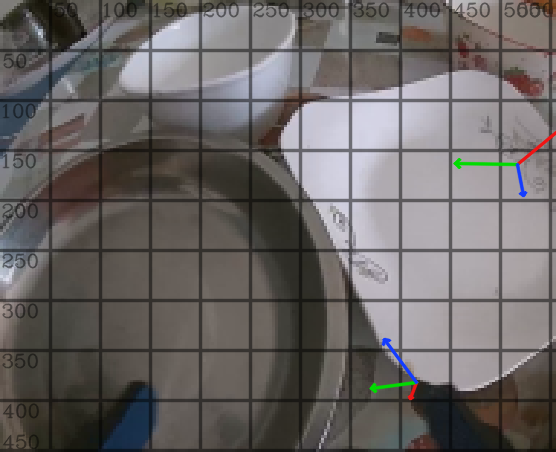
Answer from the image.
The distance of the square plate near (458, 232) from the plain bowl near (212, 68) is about 21.8cm.
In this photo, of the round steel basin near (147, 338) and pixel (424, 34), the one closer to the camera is the round steel basin near (147, 338).
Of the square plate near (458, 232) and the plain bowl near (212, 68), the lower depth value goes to the square plate.
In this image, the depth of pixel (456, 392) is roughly 8.6cm.
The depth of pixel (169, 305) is 17.7cm.
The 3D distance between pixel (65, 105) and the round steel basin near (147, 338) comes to 29.1cm.
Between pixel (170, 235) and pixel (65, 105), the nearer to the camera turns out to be pixel (170, 235).
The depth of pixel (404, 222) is 17.7cm.
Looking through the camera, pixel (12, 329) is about 18.3cm away.
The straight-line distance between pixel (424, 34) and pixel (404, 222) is 23.4cm.
